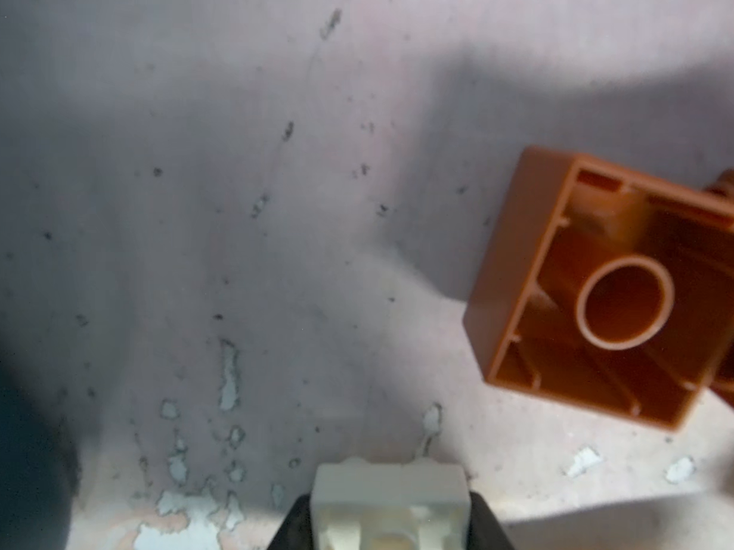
Question: In the actual world, the spot at (237, 285) is how far from the brown brick at pixel (628, 292)?
A: 2 inches
B: 4 inches
C: 3 inches
D: 6 inches
Answer: C

Question: Give me the depth of the brown brick at pixel (628, 292). Report lengths in inches. No need to be exact.
Answer: 2 inches

Question: Distance between the spot at (104, 118) and the spot at (505, 83) please
A: 2 inches
B: 3 inches
Answer: B

Question: Camera distance of the spot at (237, 285)?
A: 3 inches
B: 2 inches
Answer: A

Question: the camera and the spot at (505, 83) more than 1.3 inches apart?
A: No
B: Yes
Answer: B

